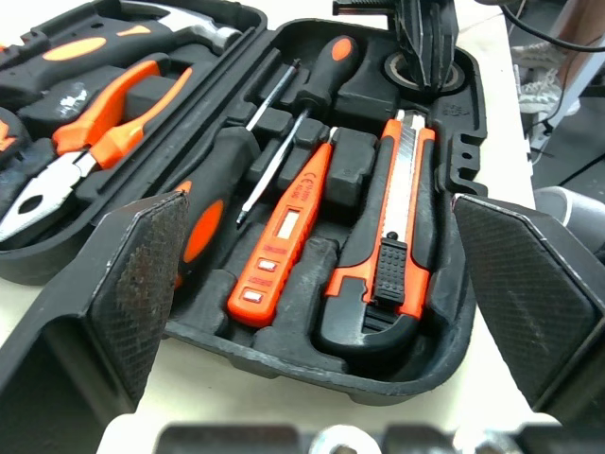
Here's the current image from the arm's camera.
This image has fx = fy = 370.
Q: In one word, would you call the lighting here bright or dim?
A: Bright
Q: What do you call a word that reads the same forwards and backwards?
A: A word like that is called a palindrome.
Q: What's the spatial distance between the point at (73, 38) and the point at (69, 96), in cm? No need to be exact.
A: 7
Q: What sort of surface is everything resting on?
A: A pale, whitish tabletop
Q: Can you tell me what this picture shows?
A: An open black case of orange-and-black hand tools sits on a pale table, with dark gripper fingers at the edges of the view.
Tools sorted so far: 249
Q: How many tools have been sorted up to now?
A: So far, 249 tools have been sorted.
